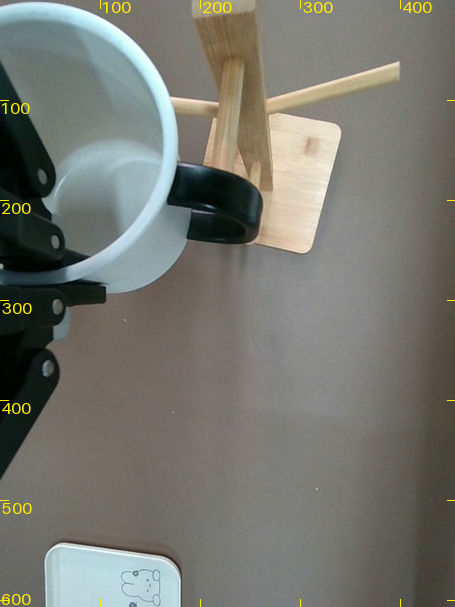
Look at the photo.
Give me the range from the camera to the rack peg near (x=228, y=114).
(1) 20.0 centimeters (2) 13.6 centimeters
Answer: 1
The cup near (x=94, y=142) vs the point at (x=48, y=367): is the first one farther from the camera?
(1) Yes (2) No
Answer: 1
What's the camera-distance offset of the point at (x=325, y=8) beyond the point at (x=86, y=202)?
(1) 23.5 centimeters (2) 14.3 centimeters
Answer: 1
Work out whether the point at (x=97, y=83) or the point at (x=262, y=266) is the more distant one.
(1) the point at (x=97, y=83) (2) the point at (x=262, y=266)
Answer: 2
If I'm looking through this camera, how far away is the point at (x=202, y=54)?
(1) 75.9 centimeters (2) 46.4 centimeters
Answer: 2
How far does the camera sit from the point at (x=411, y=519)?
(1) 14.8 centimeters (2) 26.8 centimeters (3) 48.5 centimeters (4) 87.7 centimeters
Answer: 3
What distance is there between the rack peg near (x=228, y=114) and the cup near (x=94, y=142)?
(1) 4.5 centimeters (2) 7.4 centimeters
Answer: 2
